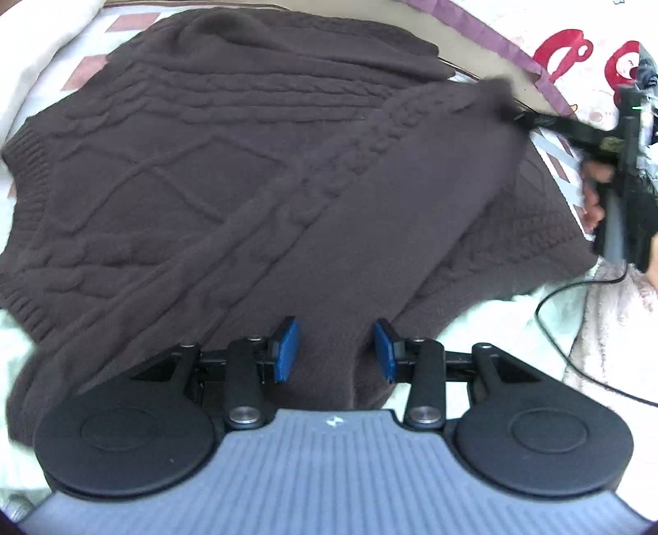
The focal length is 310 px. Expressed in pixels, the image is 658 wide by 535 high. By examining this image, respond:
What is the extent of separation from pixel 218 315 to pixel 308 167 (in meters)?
0.128

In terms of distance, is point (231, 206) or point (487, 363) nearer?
point (487, 363)

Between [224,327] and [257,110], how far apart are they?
7.22 inches

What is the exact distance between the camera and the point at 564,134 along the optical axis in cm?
21.4

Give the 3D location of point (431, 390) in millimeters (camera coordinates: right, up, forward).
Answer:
(26, -35, 73)

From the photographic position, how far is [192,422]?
5.7 cm

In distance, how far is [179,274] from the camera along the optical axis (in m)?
0.159

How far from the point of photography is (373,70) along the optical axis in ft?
1.075

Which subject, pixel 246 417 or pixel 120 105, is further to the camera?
pixel 120 105

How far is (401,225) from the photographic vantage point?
0.214m

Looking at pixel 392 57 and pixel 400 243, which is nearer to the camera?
pixel 400 243

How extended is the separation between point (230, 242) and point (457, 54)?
0.608m

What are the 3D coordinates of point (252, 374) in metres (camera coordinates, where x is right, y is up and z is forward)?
(-0.023, -0.033, 0.081)

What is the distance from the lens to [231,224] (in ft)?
0.603

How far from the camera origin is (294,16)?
1.101 ft

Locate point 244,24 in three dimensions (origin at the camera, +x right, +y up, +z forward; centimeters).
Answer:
(-9.8, 25.6, 25.4)

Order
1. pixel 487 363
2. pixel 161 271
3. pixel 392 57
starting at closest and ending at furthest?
pixel 487 363
pixel 161 271
pixel 392 57

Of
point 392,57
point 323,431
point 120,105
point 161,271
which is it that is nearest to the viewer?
point 323,431

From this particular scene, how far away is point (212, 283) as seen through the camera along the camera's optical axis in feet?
0.549

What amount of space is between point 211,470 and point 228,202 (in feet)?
0.579

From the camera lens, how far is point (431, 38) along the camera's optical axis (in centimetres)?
45.6

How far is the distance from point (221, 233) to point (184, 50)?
212mm

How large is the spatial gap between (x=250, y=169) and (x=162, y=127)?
0.276ft
